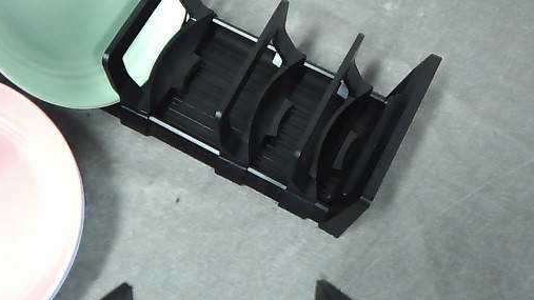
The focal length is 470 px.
lateral correction for the black plastic dish rack located at 282,126	right
the pale green plate located at 57,6 along-axis offset from the jaw tips	23.9 cm
lateral move to align with the pale green plate located at 57,6	left by 11.1 cm
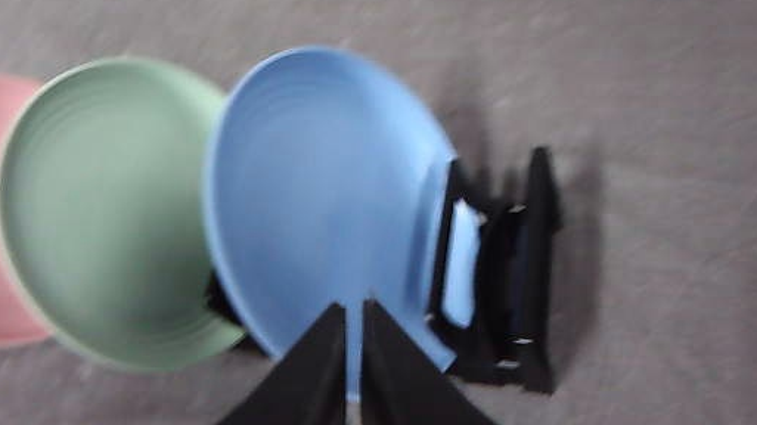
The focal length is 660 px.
lateral correction for the blue plate located at 317,183	left
the blue plate located at 317,183 along-axis offset from the jaw tips	24.8 cm
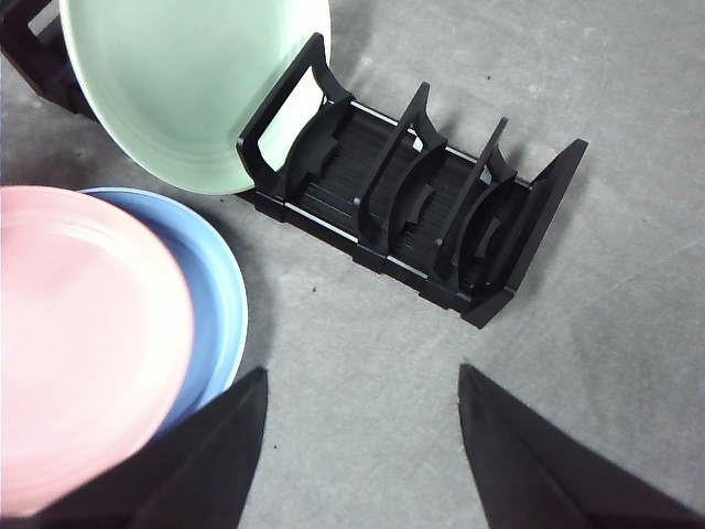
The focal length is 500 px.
lateral correction for the pink plate located at 78,343	left
the pink plate located at 78,343 along-axis offset from the jaw tips	17.8 cm
